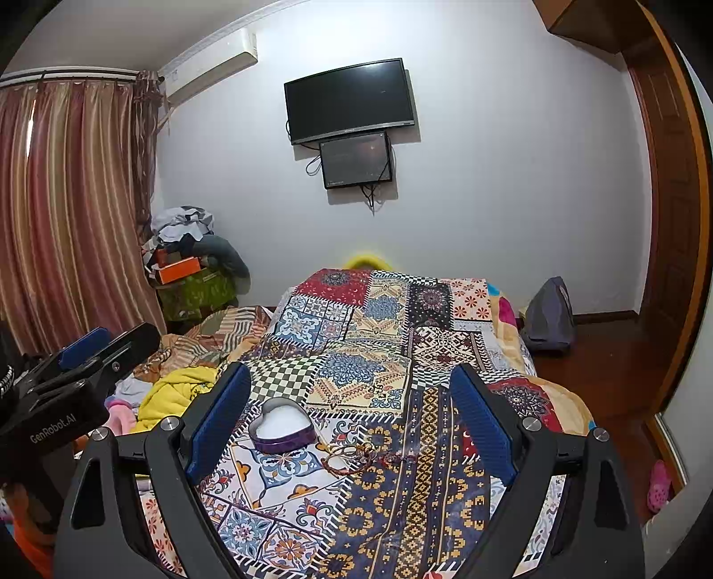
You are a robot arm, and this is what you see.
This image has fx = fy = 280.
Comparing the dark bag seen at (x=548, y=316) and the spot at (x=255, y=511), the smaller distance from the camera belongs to the spot at (x=255, y=511).
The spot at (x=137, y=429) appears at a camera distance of 47.5 cm.
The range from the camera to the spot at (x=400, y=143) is 136.5 cm.
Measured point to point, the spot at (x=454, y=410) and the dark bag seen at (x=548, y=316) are 127.5 cm apart.
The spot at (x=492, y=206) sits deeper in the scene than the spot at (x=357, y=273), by 34.5 cm.
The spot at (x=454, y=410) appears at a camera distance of 38.0 cm.
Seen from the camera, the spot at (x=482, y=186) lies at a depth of 133.3 cm.
